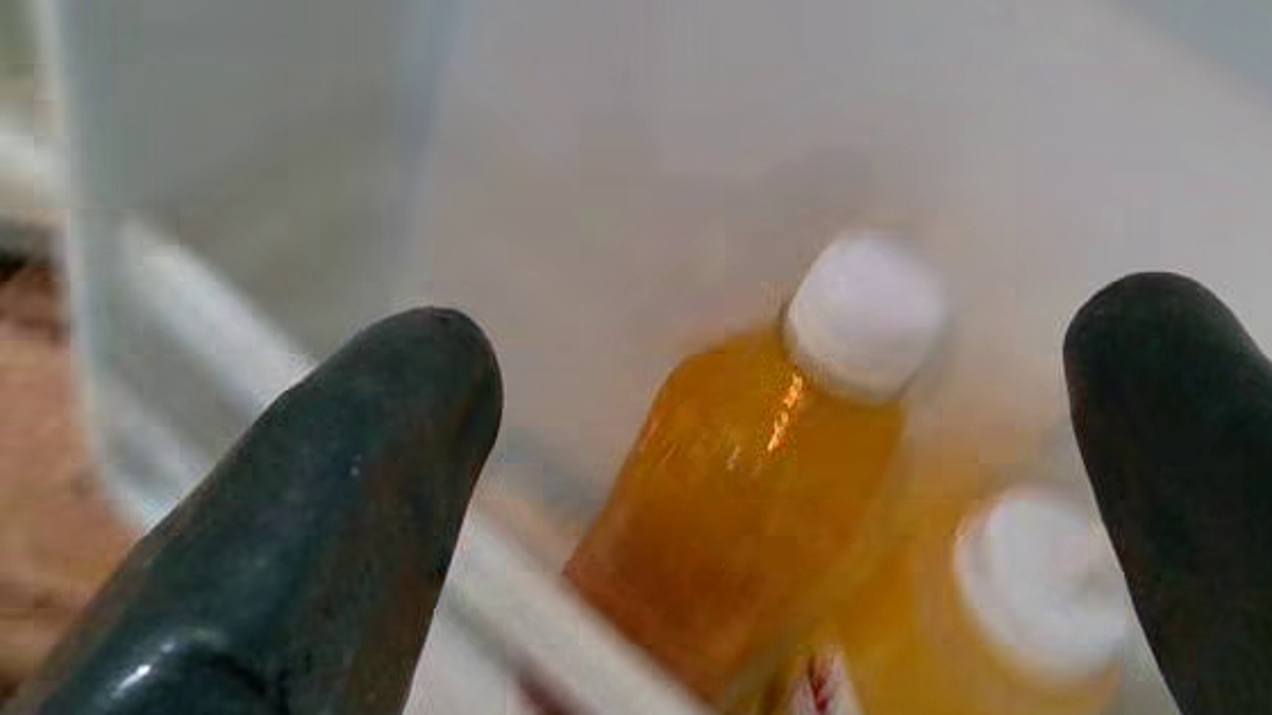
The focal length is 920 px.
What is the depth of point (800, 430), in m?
0.186
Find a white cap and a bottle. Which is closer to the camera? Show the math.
White cap: pixel (868, 307), depth ≈ 17.0 cm
Bottle: pixel (732, 523), depth ≈ 19.6 cm
Depths: 17.0 < 19.6
Closer to the camera: white cap
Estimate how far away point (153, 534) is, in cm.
6.4
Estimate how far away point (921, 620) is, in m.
0.187
